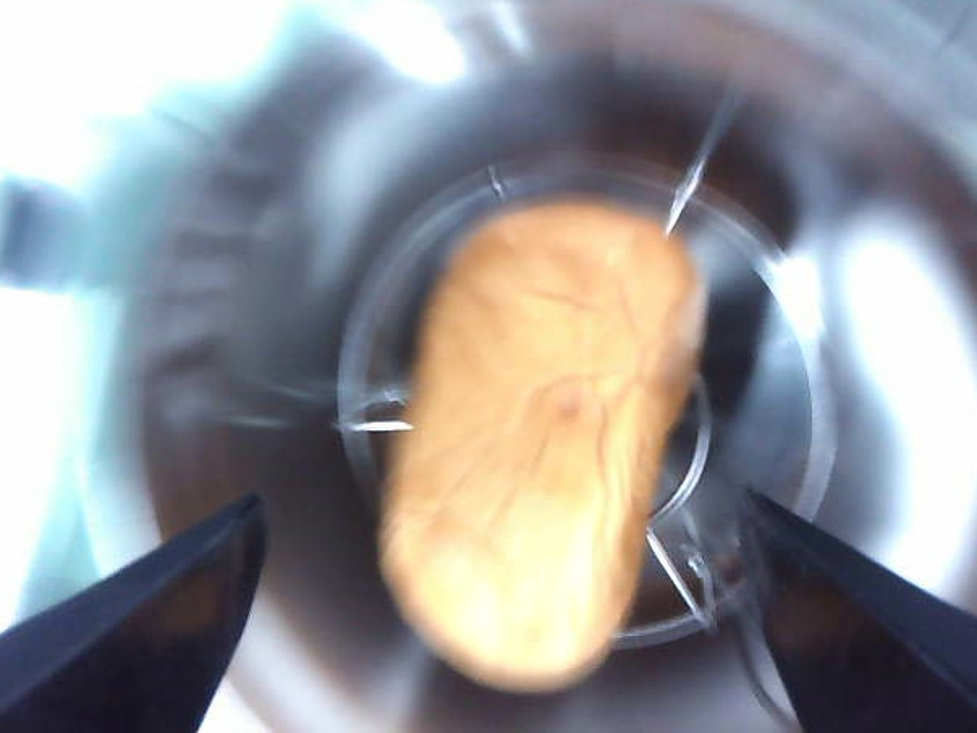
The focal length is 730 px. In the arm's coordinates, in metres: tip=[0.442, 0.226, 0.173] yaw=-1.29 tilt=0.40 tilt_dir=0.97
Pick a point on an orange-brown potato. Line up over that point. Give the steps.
Orange-brown potato: pixel (537, 458)
Going straight down, the gripper lands at: (527, 493)
Error right in the image ≈ 0.002 m
Error up in the image ≈ 0.006 m
Image right, in the arm's axes = (cos(yaw), sin(yaw)) = (cos(-1.29), sin(-1.29)) = (0.277, -0.961)
Image up, in the arm's axes = (-sin(yaw), cos(yaw)) = (0.961, 0.277)
Move = error right * image right + error up * image up = 0.002 * (0.277, -0.961) + 0.006 * (0.961, 0.277) = (0.006, 0.000) m
Goal = tip + move = (0.442, 0.226) + (0.006, 0.000) = (0.448, 0.226) m
Distance to move = sqrt(0.006^2 + 0.000^2) = 0.006 m
Lined up to begin with (within 0.02 m)? 0.006 < 0.02, so yes
